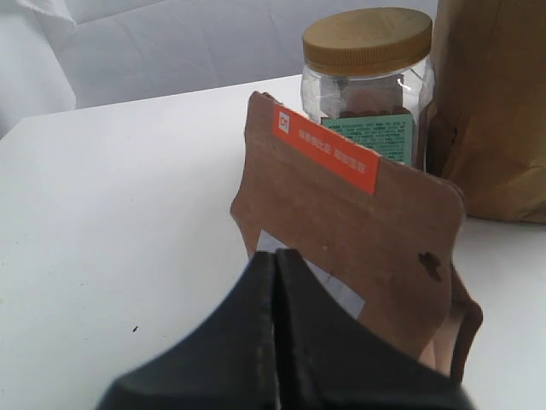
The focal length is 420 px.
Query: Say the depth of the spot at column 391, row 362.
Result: About 2.4 in
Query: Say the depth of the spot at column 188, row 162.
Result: About 19.4 in
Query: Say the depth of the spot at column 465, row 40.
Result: About 10.4 in
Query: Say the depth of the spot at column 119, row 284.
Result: About 14.1 in
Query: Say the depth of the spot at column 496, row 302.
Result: About 11.2 in
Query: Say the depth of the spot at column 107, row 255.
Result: About 15.3 in
